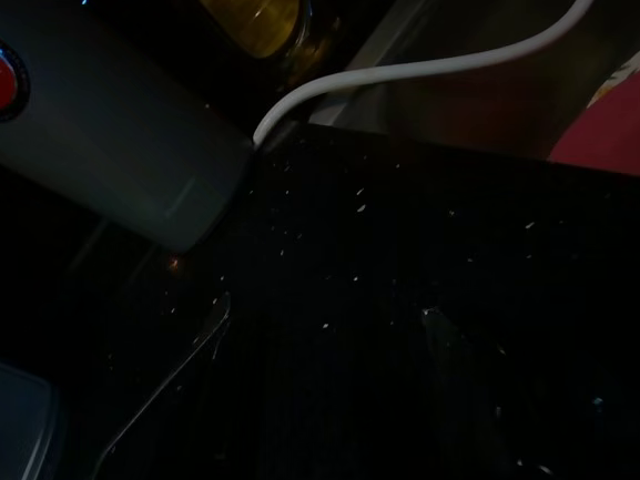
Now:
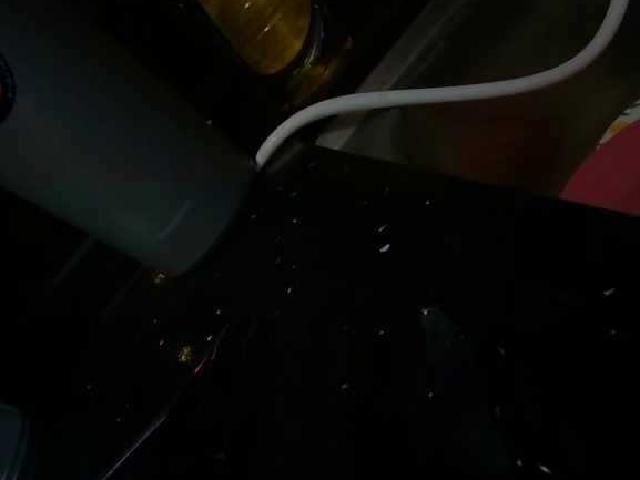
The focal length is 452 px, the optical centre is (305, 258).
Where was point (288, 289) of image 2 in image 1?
[281, 252]
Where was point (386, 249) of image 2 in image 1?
[362, 210]
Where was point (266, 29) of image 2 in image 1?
[258, 13]
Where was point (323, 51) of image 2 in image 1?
[312, 32]
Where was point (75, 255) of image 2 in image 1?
[92, 238]
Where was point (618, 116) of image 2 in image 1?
[605, 80]
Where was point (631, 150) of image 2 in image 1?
[614, 112]
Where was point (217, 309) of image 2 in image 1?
[221, 276]
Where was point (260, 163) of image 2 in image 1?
[257, 143]
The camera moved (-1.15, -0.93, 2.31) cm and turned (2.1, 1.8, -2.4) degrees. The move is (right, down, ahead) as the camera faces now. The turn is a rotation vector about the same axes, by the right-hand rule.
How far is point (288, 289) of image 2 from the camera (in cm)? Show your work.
Match in image 1: (281, 252)
Lens distortion: small
With the camera's turn undone = (281, 252) rotated by (-2.1, -1.8, 2.4) degrees = (267, 267)
Parallax in y = 267 − 289 = -22 px
Pixels from centre = 267 − 258 = 9 px
Depth = (focal length × move down − pixels from centre × move ahead) ÷ parallax = (452 × (-0.93) − 9 × 2.31) ÷ (-22) = (-420.36 − 20.79) ÷ (-22) = -441.15 ÷ (-22) = 20.1 cm
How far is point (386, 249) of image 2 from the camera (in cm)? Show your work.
Match in image 1: (362, 210)
Lens distortion: small
With the camera's turn undone = (362, 210) rotated by (-2.1, -1.8, 2.4) degrees = (349, 229)
Parallax in x = 349 − 386 = -37 px
Pixels from centre = 349 − 305 = 44 px
Depth = (focal length × move right − pixels from centre × move ahead) ÷ parallax = (452 × (-1.15) − 44 × 2.31) ÷ (-37) = (-519.8 − 101.64) ÷ (-37) = -621.44 ÷ (-37) = 16.8 cm
